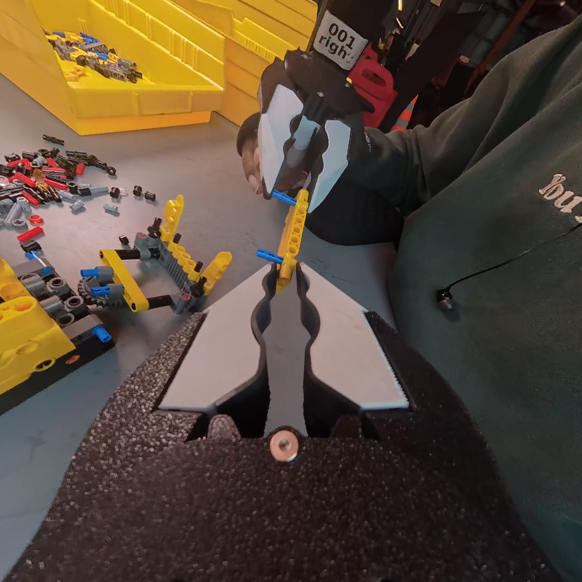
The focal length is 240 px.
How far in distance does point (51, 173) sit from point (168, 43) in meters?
0.294

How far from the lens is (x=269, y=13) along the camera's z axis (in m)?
0.529

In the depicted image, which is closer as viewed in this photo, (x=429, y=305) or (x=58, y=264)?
(x=58, y=264)

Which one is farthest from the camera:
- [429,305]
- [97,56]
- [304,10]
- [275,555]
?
[304,10]

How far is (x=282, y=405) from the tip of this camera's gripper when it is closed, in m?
0.095

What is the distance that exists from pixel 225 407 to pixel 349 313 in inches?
2.19

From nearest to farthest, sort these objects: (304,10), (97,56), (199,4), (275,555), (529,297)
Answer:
(275,555), (529,297), (97,56), (199,4), (304,10)

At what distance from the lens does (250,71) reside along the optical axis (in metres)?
0.347

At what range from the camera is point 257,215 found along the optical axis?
0.287m

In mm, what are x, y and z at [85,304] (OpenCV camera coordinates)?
(-115, 8, 136)

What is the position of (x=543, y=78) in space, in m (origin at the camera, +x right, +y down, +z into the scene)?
(0.231, -0.195, 0.223)

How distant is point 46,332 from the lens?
0.099m

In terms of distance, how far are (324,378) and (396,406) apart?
0.020 metres

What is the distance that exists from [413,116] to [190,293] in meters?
3.608

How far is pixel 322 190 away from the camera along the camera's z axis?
0.179 meters

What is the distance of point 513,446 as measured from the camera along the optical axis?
160mm

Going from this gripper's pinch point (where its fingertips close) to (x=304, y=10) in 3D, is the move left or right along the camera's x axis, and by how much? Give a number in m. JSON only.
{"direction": "right", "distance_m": 0.030}

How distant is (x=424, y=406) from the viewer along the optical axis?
64 millimetres

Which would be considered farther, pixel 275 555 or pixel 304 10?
pixel 304 10

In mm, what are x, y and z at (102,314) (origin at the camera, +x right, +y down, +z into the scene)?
(-127, 16, 164)

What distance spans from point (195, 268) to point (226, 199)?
0.454 ft

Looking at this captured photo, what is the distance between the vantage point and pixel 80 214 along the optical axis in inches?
8.09

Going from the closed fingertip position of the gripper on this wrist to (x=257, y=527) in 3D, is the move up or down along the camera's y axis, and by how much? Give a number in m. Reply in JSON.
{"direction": "down", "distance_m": 0.054}

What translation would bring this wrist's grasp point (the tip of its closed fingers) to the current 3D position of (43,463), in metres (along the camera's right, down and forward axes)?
(-0.117, 0.096, -0.037)

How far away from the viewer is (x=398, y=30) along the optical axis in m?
4.111

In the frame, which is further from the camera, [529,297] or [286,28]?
[286,28]

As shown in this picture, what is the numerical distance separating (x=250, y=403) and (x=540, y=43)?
1.348ft
